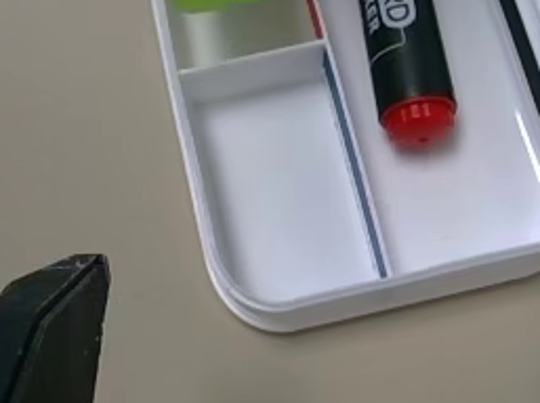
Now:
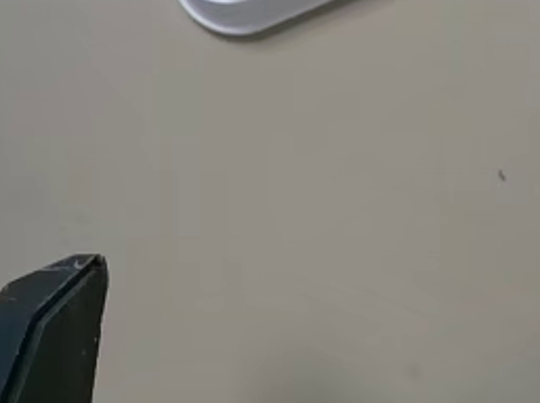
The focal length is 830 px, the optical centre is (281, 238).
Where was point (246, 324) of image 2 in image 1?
out of view
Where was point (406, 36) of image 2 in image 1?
[455, 371]
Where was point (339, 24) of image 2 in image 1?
[383, 340]
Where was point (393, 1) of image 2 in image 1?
[447, 324]
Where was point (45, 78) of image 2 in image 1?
hidden
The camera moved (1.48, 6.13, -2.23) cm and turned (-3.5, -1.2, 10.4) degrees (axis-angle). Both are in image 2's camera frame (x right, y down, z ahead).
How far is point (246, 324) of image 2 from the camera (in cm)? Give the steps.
In image 1: out of view, so can't triangulate
Depth by eye ≈ 19.1 cm
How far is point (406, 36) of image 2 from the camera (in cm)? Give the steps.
In image 1: (455, 371)
Lens distortion: small
With the camera's turn undone = (455, 371) rotated by (3.5, 1.2, -10.4) degrees = (488, 285)
Shift in y = 285 - 36 = 249 px
Pixels from centre = 285 - 238 = 47 px
Depth = (focal length * move down - pixels from centre * move ahead) / shift = (830 * 6.13 - 47 * (-2.23)) / 249 = (5087.9 - (-104.81)) / 249 = 5192.71 / 249 = 20.9 cm
